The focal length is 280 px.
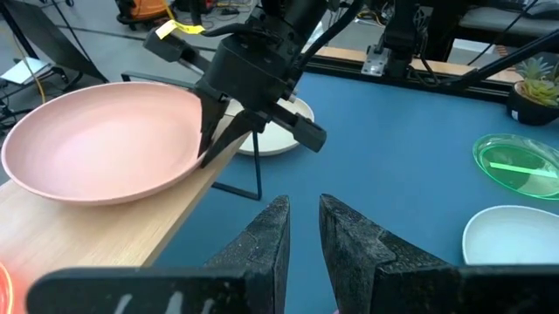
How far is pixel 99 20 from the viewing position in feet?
12.27

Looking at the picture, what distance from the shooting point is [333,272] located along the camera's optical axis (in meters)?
0.09

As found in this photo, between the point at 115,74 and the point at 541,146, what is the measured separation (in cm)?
325.1

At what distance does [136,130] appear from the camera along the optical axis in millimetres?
327

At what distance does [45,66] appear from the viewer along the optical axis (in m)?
2.68

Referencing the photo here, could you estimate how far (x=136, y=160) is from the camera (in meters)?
0.30

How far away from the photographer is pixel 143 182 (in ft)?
0.92

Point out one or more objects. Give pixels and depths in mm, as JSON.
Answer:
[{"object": "pink plate", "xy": [96, 143], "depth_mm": 305}, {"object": "light-wood shelf", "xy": [131, 235], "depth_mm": 244}]

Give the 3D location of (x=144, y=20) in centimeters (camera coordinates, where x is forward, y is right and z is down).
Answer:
(356.1, -174.2, -177.7)

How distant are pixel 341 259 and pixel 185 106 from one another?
30.0 cm

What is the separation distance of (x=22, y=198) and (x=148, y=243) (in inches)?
6.06

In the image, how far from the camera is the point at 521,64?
0.59 meters

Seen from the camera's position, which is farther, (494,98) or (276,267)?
(494,98)

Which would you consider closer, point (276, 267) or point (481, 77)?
point (276, 267)

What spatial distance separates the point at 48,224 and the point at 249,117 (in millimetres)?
207

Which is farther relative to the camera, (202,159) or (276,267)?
(202,159)

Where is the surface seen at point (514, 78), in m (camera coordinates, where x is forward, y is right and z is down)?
(0.681, 0.567, -0.200)

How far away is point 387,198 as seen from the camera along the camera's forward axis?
44.6 centimetres
